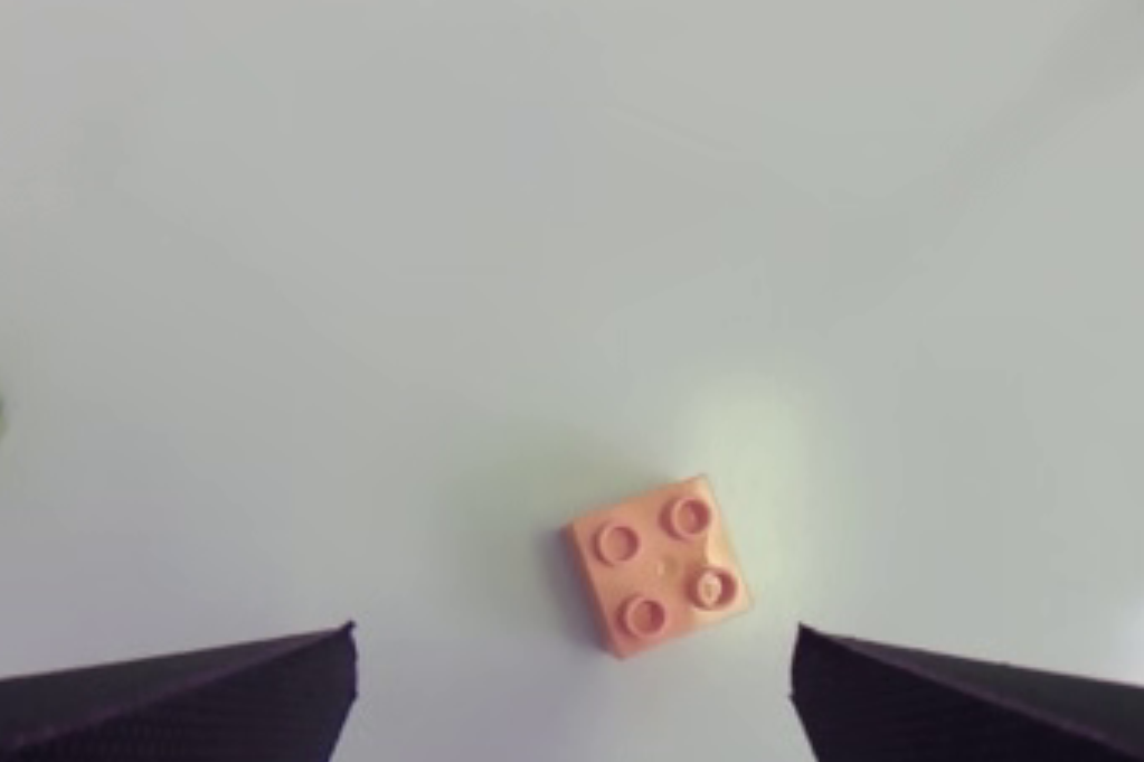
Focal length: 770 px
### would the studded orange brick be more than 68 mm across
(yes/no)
No

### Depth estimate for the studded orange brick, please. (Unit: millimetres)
159 mm

